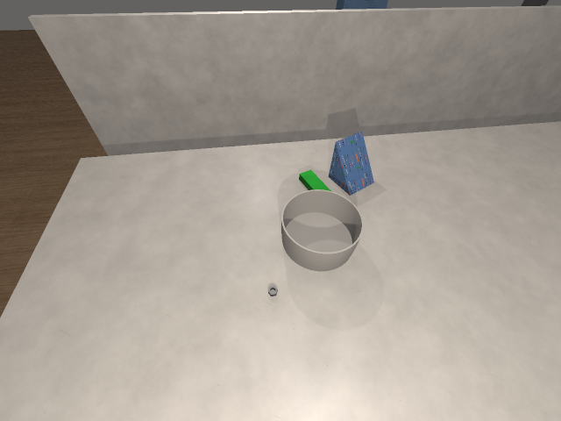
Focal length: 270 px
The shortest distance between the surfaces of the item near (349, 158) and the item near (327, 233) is 8.4 cm.
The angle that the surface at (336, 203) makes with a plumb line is 2°.
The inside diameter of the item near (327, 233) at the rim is 15.6 cm.
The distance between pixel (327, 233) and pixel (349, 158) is 20.2 cm.
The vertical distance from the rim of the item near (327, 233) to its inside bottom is 7.0 cm.
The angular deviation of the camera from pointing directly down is 40°.
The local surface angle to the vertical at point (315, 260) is 2°.
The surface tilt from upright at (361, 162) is 37°.
